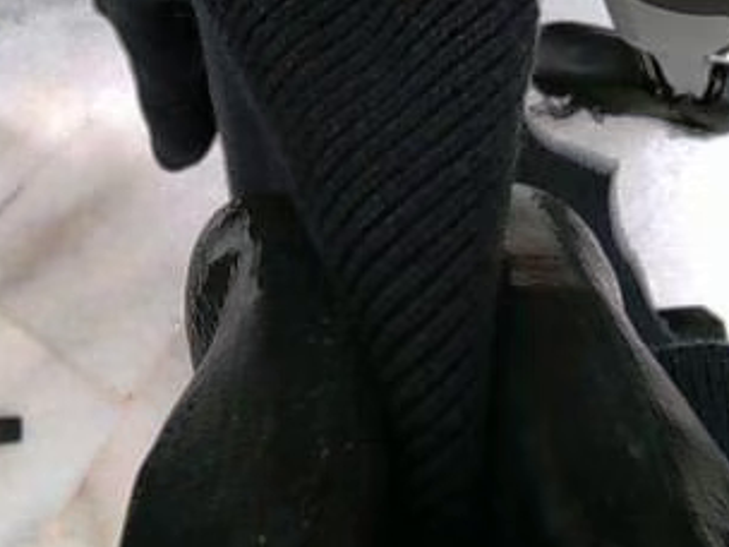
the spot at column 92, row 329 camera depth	86 cm
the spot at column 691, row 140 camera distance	79 cm
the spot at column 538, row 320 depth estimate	6 cm
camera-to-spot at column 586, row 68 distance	77 cm
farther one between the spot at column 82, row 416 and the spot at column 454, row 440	the spot at column 82, row 416
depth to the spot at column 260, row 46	7 cm
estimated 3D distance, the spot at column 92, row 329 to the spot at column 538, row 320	83 cm
